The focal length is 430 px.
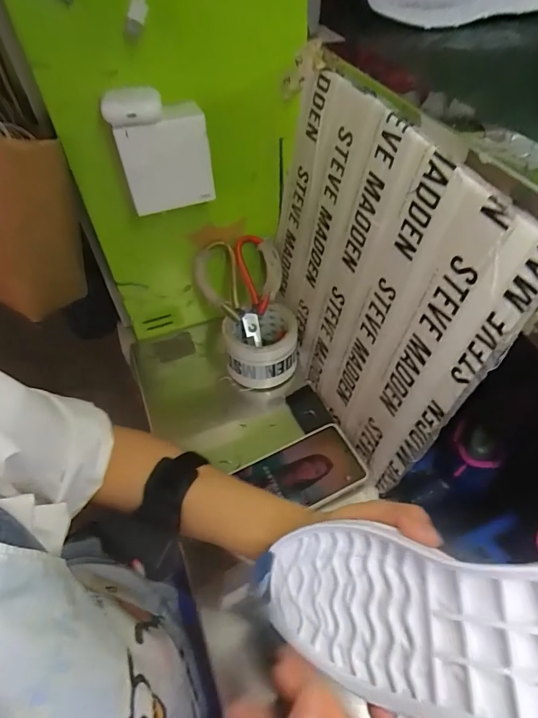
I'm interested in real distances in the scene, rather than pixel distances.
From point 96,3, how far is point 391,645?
0.513m

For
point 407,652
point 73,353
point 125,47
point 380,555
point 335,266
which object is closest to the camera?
point 407,652

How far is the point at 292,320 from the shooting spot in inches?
22.85

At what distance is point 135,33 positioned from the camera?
0.366 m

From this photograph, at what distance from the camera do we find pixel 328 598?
0.948ft

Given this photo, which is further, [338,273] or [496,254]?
[338,273]

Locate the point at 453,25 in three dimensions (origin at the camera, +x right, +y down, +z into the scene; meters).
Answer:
(0.216, -0.391, 0.503)

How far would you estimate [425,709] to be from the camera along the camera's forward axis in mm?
224

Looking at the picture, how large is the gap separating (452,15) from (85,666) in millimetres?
713

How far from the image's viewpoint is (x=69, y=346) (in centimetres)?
69.9

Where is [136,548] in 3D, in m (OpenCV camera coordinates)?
(-0.101, 0.144, 0.328)

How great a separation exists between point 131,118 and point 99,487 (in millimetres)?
321

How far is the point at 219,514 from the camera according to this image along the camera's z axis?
1.131 feet

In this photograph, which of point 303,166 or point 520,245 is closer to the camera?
point 520,245

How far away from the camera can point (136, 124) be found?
38.6cm

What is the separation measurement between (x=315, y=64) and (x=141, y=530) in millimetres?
463

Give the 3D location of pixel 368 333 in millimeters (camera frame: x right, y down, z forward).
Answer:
(101, -25, 436)

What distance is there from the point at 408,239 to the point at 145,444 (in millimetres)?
285

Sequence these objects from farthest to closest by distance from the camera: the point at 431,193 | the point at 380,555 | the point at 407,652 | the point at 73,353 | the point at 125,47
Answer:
the point at 73,353 > the point at 125,47 > the point at 431,193 > the point at 380,555 > the point at 407,652

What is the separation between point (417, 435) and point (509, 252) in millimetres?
188

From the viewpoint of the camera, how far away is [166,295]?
1.952 ft

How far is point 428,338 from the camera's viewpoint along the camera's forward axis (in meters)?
0.356

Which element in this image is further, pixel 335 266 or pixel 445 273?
pixel 335 266
